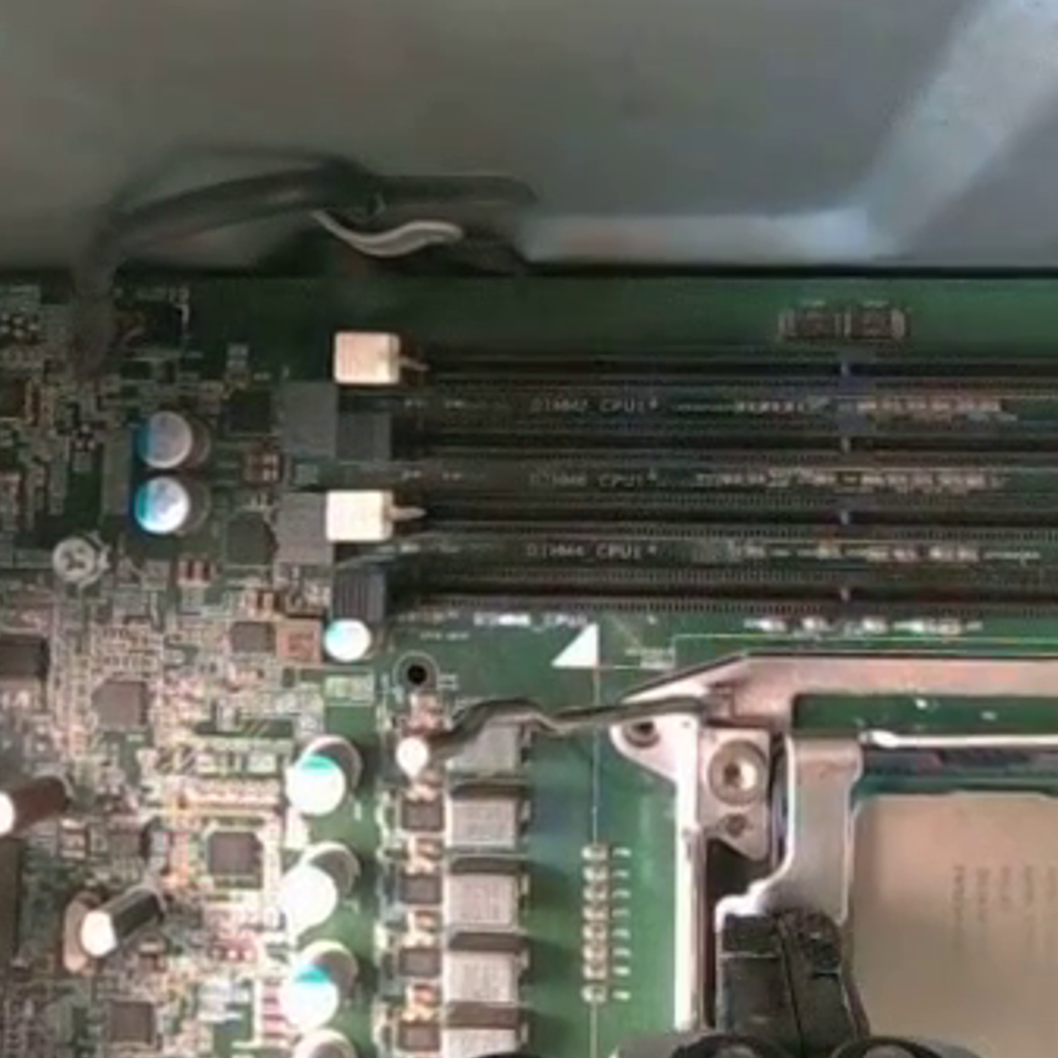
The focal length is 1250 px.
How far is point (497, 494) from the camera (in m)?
0.176
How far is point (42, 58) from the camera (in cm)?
10.2
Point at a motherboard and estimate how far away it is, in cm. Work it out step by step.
Position in the image: (409, 648)
Edge pixels: (711, 280), (711, 1006)
Size in the image = 1006 − 280 = 726 px
True size ≈ 9.9 cm
Depth = focal length × true size / size in the image = 1250 × 9.9 / 726 = 17.0 cm
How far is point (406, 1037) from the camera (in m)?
0.173
